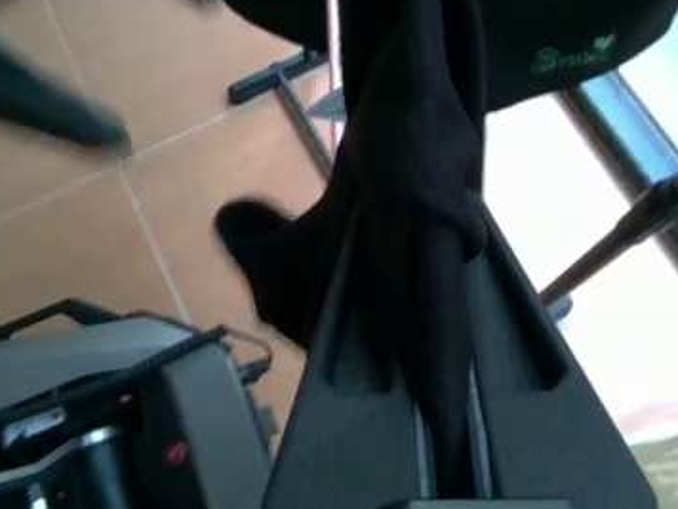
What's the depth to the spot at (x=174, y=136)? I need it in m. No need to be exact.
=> 1.33 m
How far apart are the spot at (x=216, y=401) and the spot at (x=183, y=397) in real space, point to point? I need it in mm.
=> 49 mm
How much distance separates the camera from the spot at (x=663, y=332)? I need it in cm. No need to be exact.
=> 119 cm
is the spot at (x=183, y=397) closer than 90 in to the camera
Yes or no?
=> yes
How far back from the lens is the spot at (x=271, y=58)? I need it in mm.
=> 1379 mm
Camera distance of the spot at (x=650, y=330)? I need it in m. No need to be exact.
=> 1.19 m
